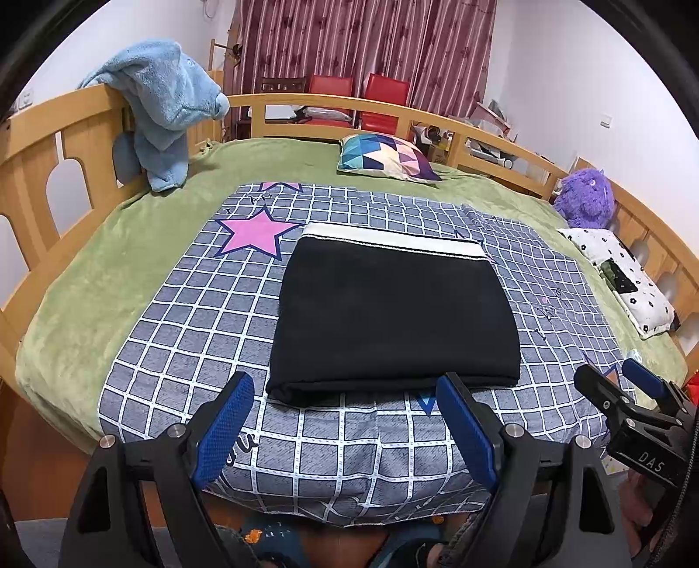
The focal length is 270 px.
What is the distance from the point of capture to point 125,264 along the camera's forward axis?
38.4 cm

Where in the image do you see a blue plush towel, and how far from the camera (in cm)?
(161, 108), 42.4 cm

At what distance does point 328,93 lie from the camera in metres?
1.765

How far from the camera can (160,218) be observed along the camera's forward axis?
517 millimetres

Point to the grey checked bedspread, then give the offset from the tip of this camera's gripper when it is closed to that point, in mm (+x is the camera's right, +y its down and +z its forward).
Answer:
(184, 324), offset (-218, -7, 188)

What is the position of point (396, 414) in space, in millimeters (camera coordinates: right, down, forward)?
(57, 122, 276)

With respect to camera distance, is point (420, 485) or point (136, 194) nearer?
point (420, 485)

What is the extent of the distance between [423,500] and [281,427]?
0.603 feet

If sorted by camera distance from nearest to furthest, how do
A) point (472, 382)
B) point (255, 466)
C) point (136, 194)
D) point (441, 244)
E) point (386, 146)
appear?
point (255, 466)
point (472, 382)
point (441, 244)
point (136, 194)
point (386, 146)

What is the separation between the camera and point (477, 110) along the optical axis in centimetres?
182.3

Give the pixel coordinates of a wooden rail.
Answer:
(74, 143)

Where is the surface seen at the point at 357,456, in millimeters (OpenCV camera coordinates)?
(12, 154, 241)

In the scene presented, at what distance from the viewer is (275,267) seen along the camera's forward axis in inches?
17.04

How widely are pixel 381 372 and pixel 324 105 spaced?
3.776 ft

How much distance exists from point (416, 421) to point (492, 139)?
1334 millimetres

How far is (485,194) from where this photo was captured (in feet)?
3.149

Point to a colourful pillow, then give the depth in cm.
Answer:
(386, 157), 83.3 cm

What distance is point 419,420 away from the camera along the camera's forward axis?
272 mm

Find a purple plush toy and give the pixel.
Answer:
(585,196)

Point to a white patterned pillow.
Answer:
(620, 280)

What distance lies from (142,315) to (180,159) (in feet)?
1.982

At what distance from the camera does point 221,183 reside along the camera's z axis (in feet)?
2.251

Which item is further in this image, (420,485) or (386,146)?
(386,146)
